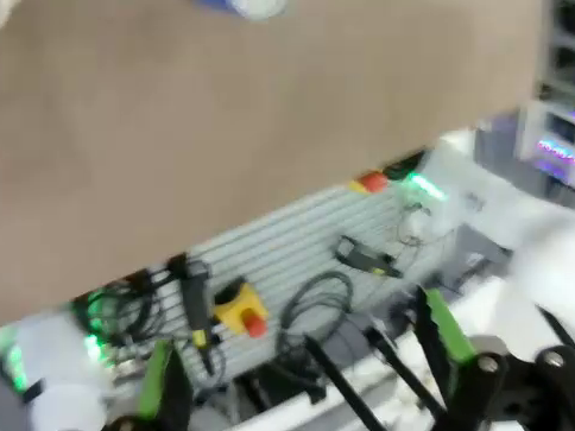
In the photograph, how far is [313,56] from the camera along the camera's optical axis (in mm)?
466

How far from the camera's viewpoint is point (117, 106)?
390mm

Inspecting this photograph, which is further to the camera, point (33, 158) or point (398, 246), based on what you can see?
point (398, 246)

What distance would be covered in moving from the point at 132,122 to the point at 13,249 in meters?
0.20

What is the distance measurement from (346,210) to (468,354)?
713 mm

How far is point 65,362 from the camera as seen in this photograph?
1.888 ft

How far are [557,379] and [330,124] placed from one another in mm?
473

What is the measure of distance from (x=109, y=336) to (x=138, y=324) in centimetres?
5.3

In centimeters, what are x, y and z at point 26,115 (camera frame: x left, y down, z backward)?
(24.6, -9.4, -34.7)

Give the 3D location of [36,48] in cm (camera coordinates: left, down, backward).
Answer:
(22.5, -15.0, -31.9)

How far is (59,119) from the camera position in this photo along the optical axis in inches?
14.42

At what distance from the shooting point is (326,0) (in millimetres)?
435

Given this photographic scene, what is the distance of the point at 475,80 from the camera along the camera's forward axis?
623 mm

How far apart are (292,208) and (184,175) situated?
11.94 inches

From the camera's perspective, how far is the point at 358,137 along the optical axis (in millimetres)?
565

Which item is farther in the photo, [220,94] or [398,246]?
[398,246]

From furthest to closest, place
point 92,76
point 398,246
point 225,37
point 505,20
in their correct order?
point 398,246 > point 505,20 > point 225,37 > point 92,76

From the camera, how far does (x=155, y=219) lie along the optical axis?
0.48 meters

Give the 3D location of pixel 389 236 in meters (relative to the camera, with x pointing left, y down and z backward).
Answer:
(-0.223, 0.047, -0.923)

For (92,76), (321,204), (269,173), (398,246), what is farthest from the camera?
(398,246)

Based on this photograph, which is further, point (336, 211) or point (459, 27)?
point (336, 211)

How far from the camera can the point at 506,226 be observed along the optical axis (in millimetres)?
724

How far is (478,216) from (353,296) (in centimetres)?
34.4
